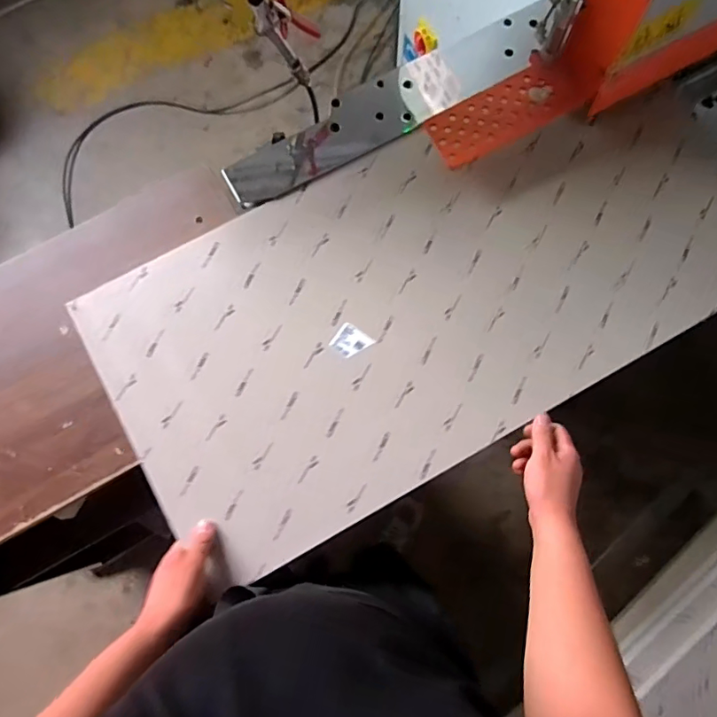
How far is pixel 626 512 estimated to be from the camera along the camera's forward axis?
1.376 m

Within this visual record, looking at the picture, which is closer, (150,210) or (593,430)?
(150,210)

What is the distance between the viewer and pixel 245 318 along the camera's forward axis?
0.699 meters

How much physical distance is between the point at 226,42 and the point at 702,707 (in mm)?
2295

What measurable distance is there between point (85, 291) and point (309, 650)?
2.041ft

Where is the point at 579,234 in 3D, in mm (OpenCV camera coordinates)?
(318, -176, 704)

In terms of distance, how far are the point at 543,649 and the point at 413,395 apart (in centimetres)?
32.1

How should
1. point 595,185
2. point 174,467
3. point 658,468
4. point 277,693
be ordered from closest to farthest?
point 277,693 < point 174,467 < point 595,185 < point 658,468

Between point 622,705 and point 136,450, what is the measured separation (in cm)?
60.4

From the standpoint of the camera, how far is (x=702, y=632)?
2.525 feet

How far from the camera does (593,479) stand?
1.441m

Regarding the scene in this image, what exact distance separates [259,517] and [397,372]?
0.259 m

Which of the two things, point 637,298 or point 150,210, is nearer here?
point 637,298

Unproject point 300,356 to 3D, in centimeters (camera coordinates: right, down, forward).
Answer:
(-7.6, -0.1, 68.0)

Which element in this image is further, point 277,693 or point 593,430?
point 593,430

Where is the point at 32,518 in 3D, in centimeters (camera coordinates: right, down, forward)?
(-42.8, 21.3, 67.5)

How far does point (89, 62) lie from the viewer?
1.855 meters

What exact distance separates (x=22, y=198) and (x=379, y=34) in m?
1.379

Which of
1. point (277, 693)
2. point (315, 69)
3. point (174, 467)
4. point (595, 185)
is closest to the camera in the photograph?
point (277, 693)

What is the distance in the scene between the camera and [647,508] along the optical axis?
4.438 ft

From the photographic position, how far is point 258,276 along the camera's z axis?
710mm

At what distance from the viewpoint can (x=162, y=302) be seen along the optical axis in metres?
0.704

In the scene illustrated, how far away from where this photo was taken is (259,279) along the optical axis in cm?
70.8
